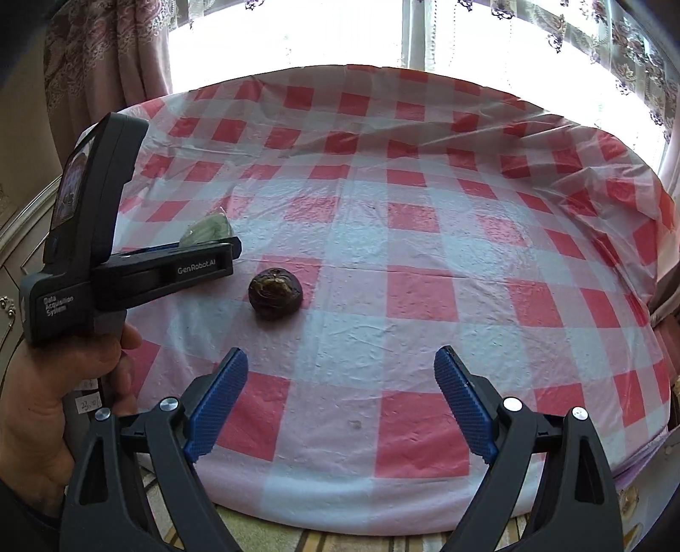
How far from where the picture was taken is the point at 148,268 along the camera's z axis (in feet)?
0.315

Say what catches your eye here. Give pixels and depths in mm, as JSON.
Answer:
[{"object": "dark brown fruit", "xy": [275, 294], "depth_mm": 177}]

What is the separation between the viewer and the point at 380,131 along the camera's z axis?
421mm

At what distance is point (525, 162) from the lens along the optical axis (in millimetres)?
364

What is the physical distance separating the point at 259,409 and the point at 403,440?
3.42 inches

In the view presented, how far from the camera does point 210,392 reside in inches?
3.01

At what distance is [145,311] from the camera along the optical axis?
189 millimetres

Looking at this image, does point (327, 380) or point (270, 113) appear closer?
point (327, 380)

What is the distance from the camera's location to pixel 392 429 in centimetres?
13.2

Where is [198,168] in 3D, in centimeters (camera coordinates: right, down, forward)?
(-25.5, -20.0, 38.2)

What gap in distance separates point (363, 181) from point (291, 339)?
24.9cm

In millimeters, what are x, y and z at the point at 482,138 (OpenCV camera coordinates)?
(268, -274, 392)

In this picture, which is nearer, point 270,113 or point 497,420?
point 497,420

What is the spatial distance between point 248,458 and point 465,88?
64.2cm

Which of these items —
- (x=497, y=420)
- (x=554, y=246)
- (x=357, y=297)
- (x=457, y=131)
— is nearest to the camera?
(x=497, y=420)

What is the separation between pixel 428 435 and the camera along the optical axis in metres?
0.127

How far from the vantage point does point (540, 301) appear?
192mm

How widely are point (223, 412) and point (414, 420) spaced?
10.7cm
